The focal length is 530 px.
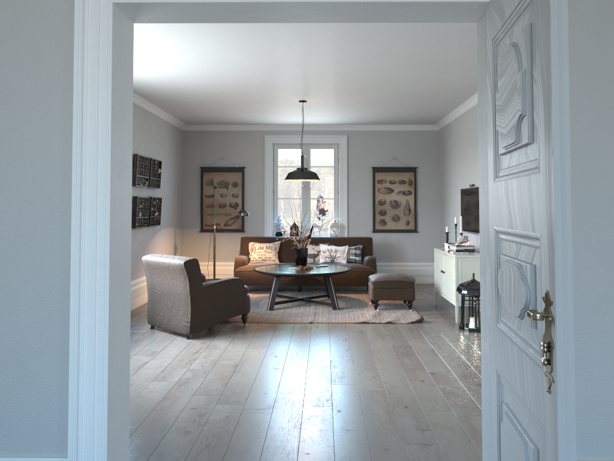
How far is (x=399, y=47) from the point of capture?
184 inches

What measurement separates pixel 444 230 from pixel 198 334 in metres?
4.86

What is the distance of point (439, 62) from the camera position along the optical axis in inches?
204

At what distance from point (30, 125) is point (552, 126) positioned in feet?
5.95

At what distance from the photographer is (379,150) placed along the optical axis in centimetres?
915

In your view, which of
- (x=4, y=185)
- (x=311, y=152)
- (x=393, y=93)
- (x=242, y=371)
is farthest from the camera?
(x=311, y=152)

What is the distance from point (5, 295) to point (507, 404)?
1.89m

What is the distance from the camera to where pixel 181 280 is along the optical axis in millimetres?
5308

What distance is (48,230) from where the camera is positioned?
2034 millimetres

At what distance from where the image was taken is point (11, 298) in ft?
6.69

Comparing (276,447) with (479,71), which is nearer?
(479,71)

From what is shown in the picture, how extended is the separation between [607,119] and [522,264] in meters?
0.80

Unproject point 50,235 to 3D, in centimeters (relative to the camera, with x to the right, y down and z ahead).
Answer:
(-98, 3, 203)

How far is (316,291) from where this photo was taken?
8197 mm

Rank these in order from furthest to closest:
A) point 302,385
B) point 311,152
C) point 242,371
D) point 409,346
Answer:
point 311,152 > point 409,346 > point 242,371 > point 302,385

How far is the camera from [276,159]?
9.25 meters

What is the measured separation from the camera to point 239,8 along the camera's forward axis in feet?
6.69

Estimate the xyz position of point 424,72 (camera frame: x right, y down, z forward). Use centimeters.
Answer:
(123, -161, 557)

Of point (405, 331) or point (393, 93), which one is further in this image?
point (393, 93)

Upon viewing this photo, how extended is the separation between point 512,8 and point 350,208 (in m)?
7.57

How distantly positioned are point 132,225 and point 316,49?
350 cm

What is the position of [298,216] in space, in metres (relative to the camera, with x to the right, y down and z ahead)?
(-0.15, -0.19, 9.28)

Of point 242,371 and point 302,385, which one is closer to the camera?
point 302,385
